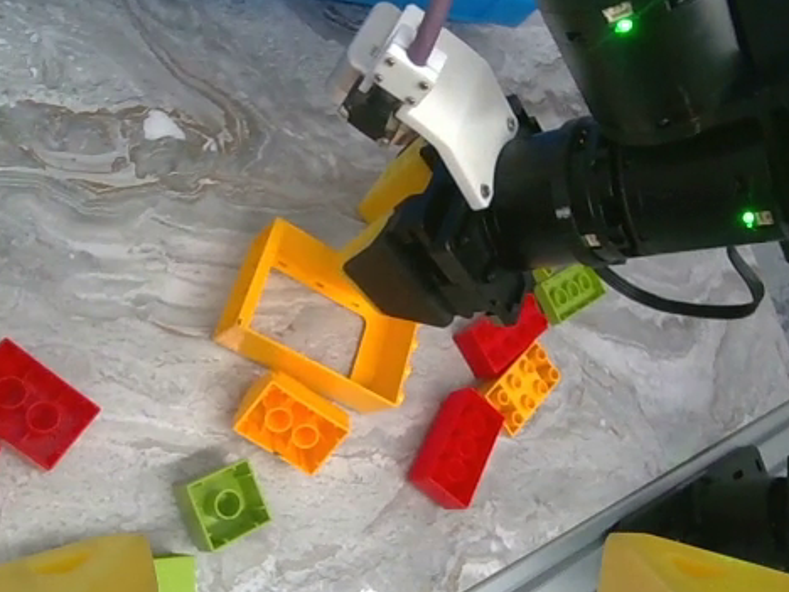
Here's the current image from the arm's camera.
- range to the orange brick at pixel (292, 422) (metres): 0.321
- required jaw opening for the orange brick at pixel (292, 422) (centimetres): 5.1
